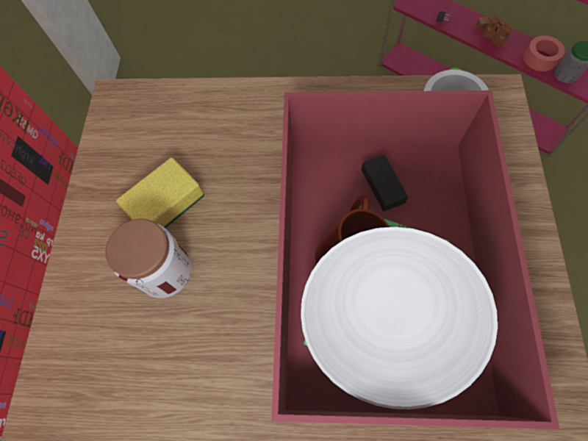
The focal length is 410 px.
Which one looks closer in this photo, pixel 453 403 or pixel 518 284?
pixel 518 284

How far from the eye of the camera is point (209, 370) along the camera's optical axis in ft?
1.703

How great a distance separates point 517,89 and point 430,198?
25.1cm

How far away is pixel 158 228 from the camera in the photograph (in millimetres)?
483

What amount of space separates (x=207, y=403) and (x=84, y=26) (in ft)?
5.568

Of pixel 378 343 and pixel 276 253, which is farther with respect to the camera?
pixel 276 253

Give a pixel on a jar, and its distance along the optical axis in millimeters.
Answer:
(148, 258), 469 millimeters

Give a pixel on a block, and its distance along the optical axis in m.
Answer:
(384, 183), 0.582 m

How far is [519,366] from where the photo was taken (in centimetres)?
43.4

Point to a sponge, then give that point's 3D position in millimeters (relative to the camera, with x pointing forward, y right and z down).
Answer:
(162,195), at (576, -183, -35)

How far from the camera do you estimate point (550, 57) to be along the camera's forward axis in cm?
140.4

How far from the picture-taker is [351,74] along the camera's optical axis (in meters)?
1.872

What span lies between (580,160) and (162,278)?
176.6 centimetres

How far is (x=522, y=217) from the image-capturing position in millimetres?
579

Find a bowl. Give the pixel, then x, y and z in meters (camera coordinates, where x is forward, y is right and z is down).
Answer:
(399, 318), at (0.458, 0.117, 0.108)

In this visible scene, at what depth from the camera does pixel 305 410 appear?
0.494 m

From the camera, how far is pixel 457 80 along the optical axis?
2.065ft

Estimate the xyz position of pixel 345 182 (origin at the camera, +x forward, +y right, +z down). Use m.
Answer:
(0.609, 0.075, -0.056)

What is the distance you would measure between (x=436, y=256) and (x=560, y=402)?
25.3 centimetres

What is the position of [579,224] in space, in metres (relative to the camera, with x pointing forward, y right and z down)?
(1.549, 1.067, 0.015)
